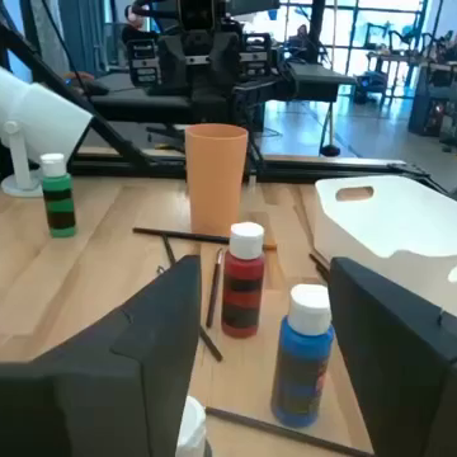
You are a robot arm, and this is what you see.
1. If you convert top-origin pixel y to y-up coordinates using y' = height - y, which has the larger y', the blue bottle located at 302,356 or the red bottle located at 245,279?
The red bottle.
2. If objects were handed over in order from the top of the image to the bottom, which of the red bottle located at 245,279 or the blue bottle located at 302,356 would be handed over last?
The blue bottle.
